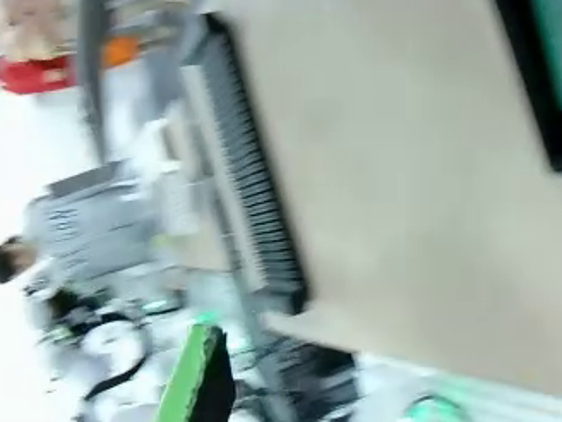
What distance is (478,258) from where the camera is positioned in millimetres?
529

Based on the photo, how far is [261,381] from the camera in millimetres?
2107

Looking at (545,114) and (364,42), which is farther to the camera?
(364,42)

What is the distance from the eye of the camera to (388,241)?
2.215 ft

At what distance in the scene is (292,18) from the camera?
73.0 centimetres

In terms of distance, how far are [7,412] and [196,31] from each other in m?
4.738

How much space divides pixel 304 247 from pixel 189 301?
6.815 feet

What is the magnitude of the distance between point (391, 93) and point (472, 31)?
0.471ft

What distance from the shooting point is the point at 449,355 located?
0.624 meters

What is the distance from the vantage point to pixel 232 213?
1203 millimetres

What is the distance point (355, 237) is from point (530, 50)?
0.403 metres

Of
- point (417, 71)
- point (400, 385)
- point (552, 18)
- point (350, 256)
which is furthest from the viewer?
point (400, 385)

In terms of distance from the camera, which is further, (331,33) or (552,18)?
(331,33)

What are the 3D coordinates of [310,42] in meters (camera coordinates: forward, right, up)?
(0.706, 0.033, 0.198)

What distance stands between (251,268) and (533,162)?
30.42 inches

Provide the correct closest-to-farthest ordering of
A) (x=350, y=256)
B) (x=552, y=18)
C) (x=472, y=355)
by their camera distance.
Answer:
(x=552, y=18) → (x=472, y=355) → (x=350, y=256)

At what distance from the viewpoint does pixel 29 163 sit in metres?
4.950

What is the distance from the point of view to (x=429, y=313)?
0.640 m

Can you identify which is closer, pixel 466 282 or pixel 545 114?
pixel 545 114

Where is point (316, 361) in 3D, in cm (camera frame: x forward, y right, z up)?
(262.7, 14.0, -65.1)

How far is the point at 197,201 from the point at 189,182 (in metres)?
0.073

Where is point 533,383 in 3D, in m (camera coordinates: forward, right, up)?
(0.503, 0.219, -0.158)

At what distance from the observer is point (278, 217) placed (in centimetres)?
93.0
